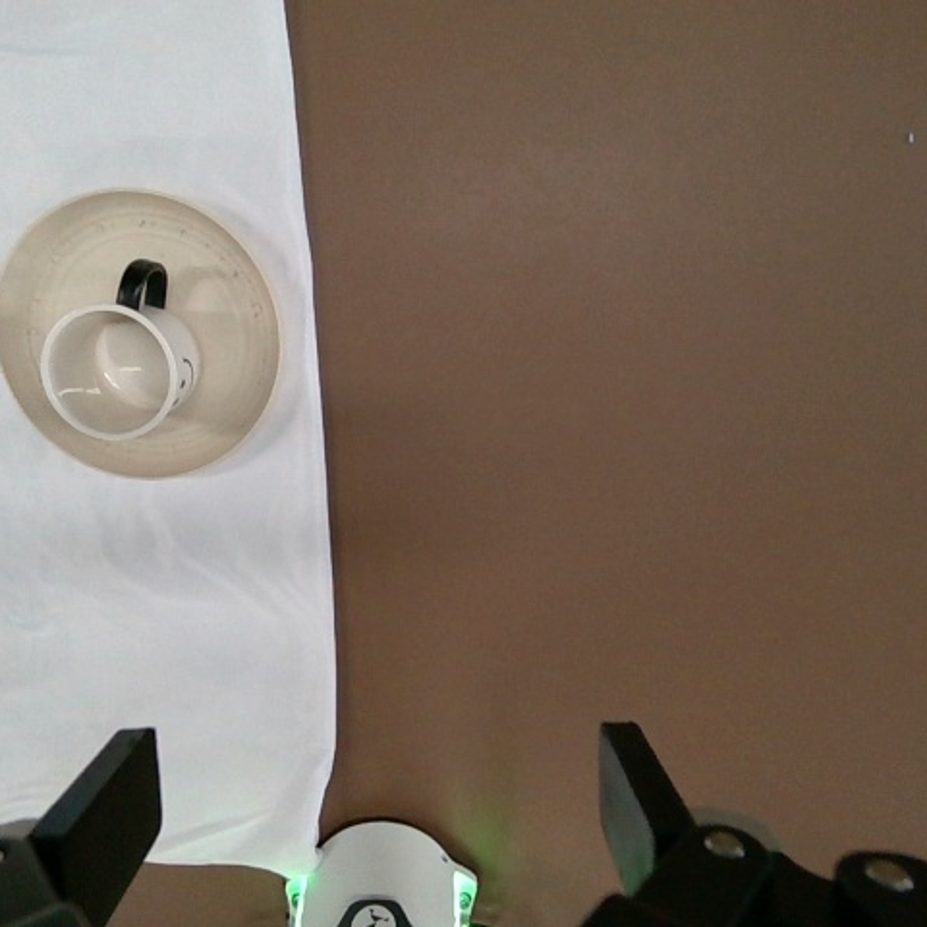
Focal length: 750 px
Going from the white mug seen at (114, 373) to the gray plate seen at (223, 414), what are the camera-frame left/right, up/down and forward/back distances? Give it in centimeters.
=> 8.6 cm to the right; 3.2 cm down; 0.9 cm forward
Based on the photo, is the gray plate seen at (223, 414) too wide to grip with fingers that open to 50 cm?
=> No
